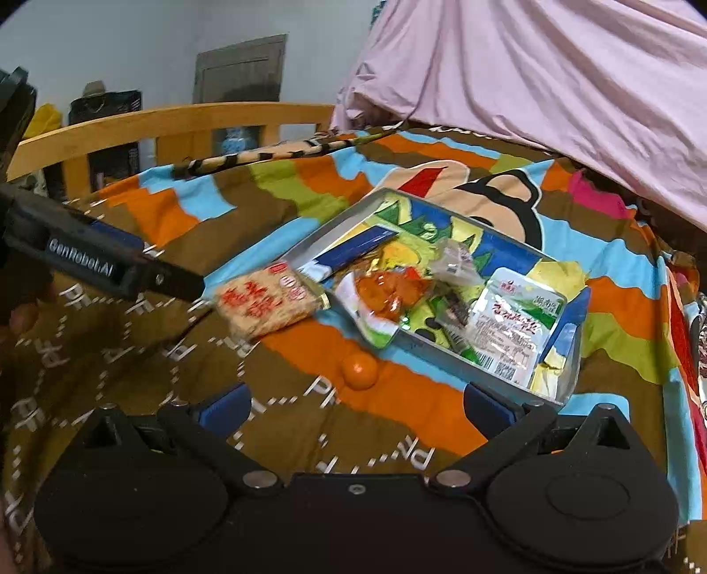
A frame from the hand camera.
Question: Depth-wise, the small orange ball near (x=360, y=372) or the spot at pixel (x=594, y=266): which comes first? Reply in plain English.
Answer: Between the small orange ball near (x=360, y=372) and the spot at pixel (x=594, y=266), the one more in the foreground is the small orange ball near (x=360, y=372).

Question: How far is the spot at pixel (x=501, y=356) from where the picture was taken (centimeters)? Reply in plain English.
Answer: The distance from the camera to the spot at pixel (x=501, y=356) comes out to 32.8 centimeters.

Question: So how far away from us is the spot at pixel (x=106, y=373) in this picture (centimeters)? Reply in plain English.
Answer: From the lens, the spot at pixel (x=106, y=373) is about 21.1 centimeters away.

